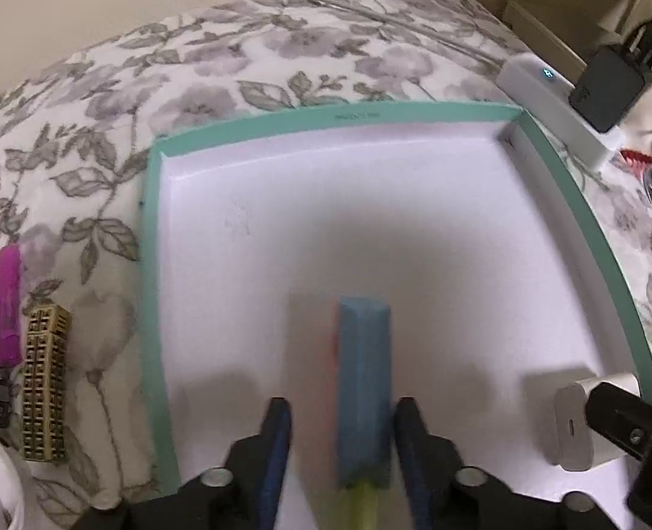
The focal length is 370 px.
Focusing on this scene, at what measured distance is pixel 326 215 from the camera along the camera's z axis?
0.190m

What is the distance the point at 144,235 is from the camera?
0.152 metres

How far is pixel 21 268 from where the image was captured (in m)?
0.176

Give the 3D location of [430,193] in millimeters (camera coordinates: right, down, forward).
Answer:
(58, -41, 200)

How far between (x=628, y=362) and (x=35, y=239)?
0.360 m

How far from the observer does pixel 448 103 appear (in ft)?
0.656

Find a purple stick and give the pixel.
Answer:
(6, 315)

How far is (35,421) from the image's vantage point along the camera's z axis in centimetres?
12.4

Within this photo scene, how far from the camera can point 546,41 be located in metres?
0.349

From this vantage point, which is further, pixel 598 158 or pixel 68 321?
pixel 598 158

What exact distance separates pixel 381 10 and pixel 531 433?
1.291ft

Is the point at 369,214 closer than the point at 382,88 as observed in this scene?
Yes

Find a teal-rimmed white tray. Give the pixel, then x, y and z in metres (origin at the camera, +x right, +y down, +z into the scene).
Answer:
(590, 236), at (0.149, -0.021, 0.171)

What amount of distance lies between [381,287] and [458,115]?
0.125 metres

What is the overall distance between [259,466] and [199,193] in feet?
0.514

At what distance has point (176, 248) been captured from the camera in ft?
0.589

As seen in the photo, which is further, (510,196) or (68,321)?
(510,196)

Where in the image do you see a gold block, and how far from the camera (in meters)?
(44, 384), 0.133 meters

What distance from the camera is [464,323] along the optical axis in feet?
0.543

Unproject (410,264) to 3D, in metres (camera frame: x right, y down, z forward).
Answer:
(0.041, -0.001, 0.179)
